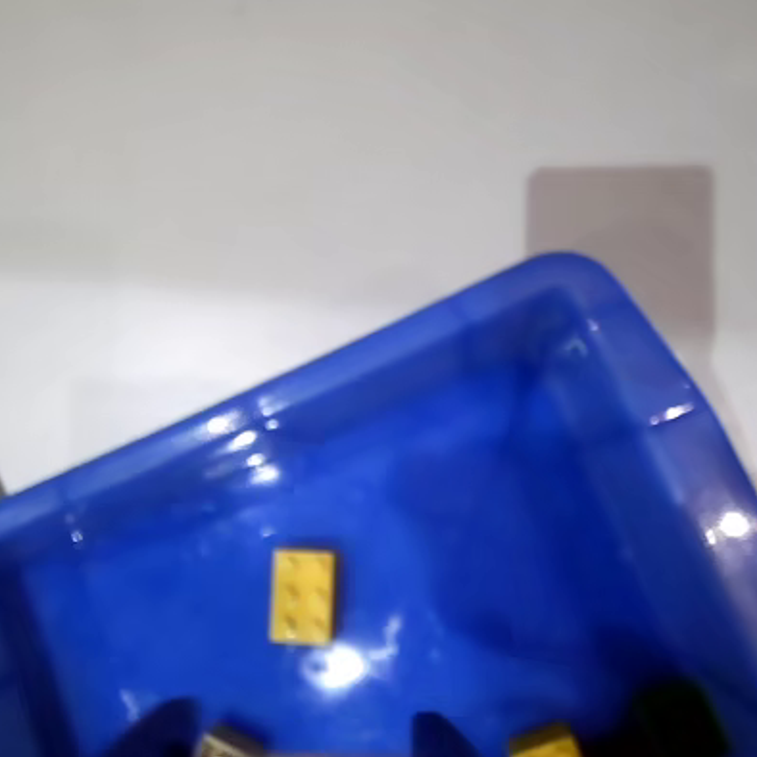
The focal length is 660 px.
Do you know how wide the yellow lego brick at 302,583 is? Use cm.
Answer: Close to 1.7 centimeters.
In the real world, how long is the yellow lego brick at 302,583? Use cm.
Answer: It's 2.7 centimeters long.
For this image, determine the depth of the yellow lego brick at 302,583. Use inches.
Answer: Estimated at 7.5 inches.
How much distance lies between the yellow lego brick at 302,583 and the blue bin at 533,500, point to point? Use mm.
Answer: Roughly 70 millimeters in a straight line.
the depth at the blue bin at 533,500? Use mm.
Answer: 189 millimeters from the camera.
